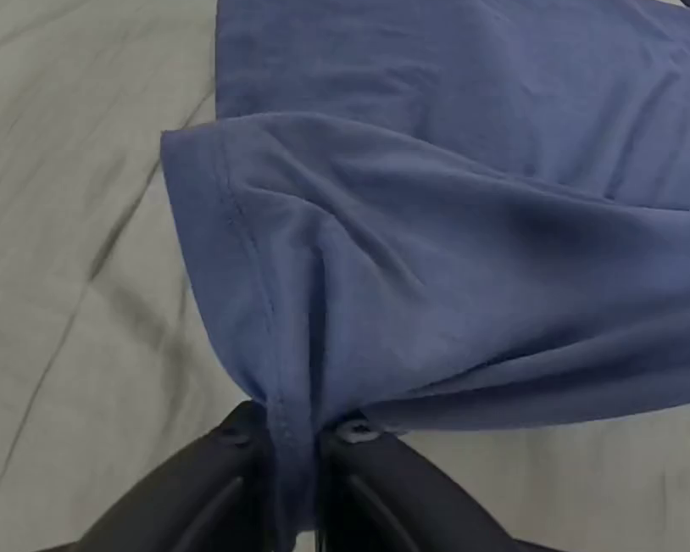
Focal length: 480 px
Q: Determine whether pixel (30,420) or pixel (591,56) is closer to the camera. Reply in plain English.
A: Of pixel (30,420) and pixel (591,56), the camera is closer to pixel (30,420).
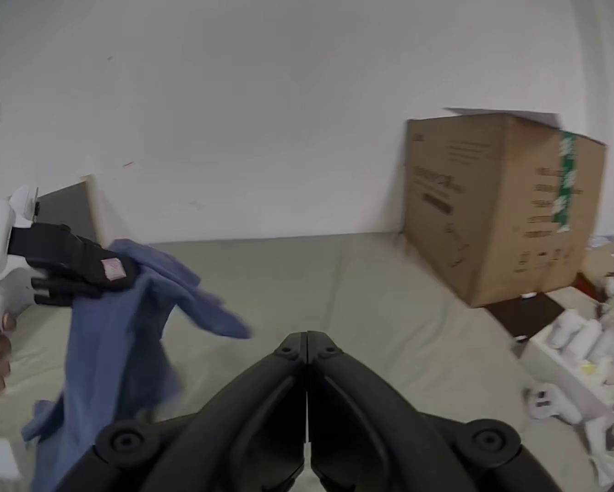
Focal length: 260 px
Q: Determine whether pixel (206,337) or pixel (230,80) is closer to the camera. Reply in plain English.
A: Of pixel (206,337) and pixel (230,80), the camera is closer to pixel (206,337).
